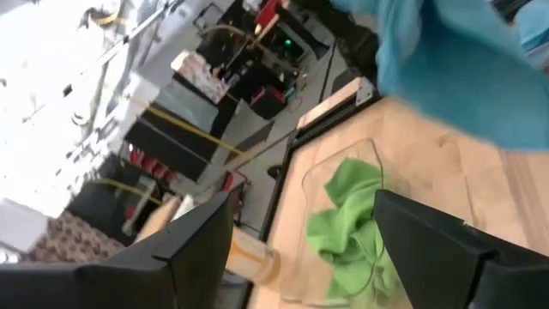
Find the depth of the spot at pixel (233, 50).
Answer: The camera is 459.4cm from the spot at pixel (233, 50).
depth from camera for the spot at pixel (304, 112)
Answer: I'd say 363.7cm.
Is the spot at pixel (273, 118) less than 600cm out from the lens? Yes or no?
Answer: yes
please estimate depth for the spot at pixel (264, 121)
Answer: 482.3cm.
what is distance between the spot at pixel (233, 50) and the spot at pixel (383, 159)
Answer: About 449.5cm, straight-line.
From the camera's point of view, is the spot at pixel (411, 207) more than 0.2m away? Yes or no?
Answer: no
